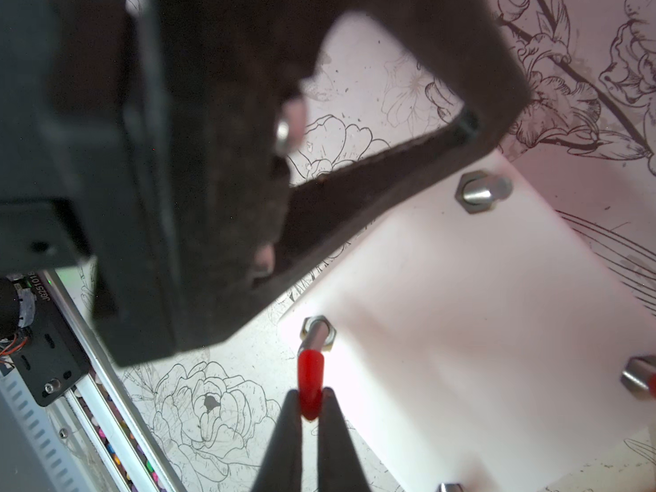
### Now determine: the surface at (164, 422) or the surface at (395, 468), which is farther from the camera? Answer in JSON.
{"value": "surface at (164, 422)"}

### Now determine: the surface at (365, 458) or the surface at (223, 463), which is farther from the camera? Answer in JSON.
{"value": "surface at (223, 463)"}

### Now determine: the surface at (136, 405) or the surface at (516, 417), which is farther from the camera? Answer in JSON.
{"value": "surface at (136, 405)"}

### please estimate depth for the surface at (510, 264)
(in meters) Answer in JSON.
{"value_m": 0.111}

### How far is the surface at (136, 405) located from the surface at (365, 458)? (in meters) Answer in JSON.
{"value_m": 0.297}

